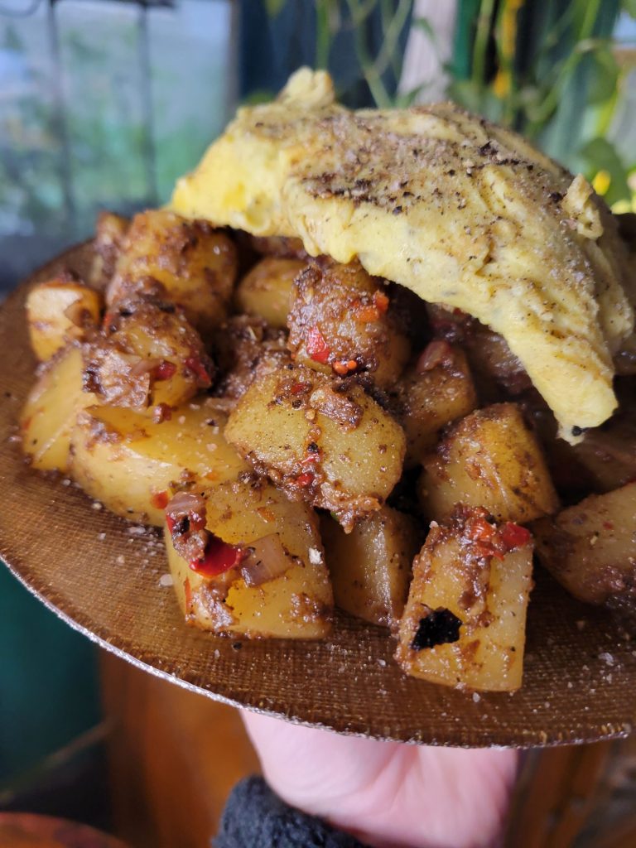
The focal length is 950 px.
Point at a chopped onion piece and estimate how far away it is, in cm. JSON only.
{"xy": [265, 561], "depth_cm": 20.0}
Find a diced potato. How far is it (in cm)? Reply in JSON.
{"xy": [469, 604], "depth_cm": 19.8}
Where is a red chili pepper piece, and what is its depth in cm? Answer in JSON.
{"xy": [217, 558], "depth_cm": 19.7}
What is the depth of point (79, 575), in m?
0.208
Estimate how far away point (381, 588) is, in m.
0.207
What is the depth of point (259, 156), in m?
0.242
